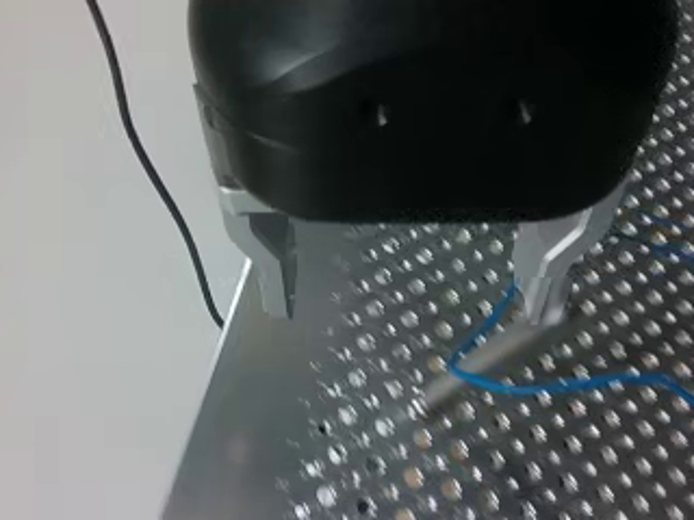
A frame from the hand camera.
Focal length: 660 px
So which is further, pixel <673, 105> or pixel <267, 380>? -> Pixel <673, 105>.
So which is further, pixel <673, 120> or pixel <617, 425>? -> Pixel <673, 120>.
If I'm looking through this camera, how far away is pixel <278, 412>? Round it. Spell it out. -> Thirty-two centimetres.
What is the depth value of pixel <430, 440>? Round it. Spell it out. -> Thirty-three centimetres.
